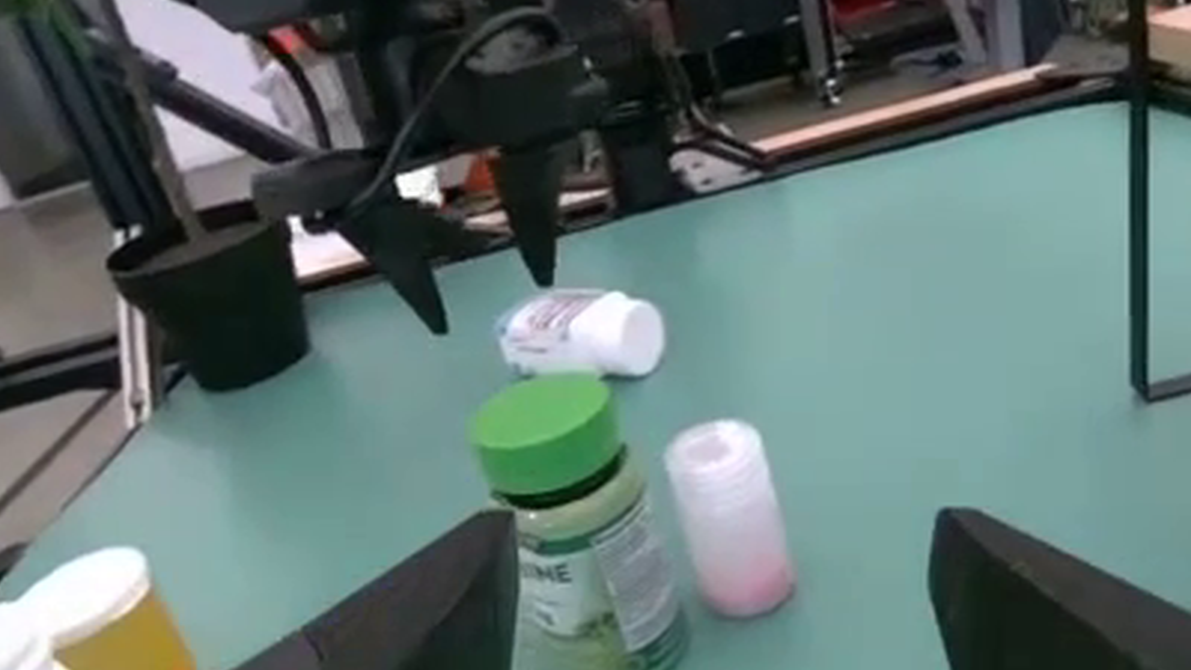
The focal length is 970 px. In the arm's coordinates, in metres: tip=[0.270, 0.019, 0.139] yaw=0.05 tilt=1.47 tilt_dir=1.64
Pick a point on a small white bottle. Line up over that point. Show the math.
Small white bottle: at (722, 510)
Spot straight below the gripper: below the picture
Error right in the picture ≈ -0.009 m
Error up in the picture ≈ 0.168 m
Picture right, in the arm's axes = (cos(yaw), sin(yaw)) = (cos(0.05), sin(0.05)) = (0.999, 0.050)
Picture up, in the arm's axes = (-sin(yaw), cos(yaw)) = (-0.050, 0.999)
Move = error right · picture right + error up · picture up = -0.009 · (0.999, 0.050) + 0.168 · (-0.050, 0.999) = (-0.017, 0.167) m
Goal = tip + move = (0.270, 0.019) + (-0.017, 0.167) = (0.253, 0.186) m
Distance to move = √((-0.017)² + 0.167²) = 0.168 m
Already lined up (within 0.02 m)? 0.168 ≥ 0.02, so no
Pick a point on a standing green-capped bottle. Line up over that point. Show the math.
Standing green-capped bottle: at (564, 540)
Spot straight below the gripper: below the picture
Error right in the picture ≈ -0.055 m
Error up in the picture ≈ 0.144 m
Picture right, in the arm's axes = (cos(yaw), sin(yaw)) = (cos(0.05), sin(0.05)) = (0.999, 0.050)
Picture up, in the arm's axes = (-sin(yaw), cos(yaw)) = (-0.050, 0.999)
Move = error right · picture right + error up · picture up = -0.055 · (0.999, 0.050) + 0.144 · (-0.050, 0.999) = (-0.062, 0.141) m
Goal = tip + move = (0.270, 0.019) + (-0.062, 0.141) = (0.208, 0.160) m
Distance to move = √((-0.062)² + 0.141²) = 0.154 m
Already lined up (within 0.02 m)? 0.154 ≥ 0.02, so no
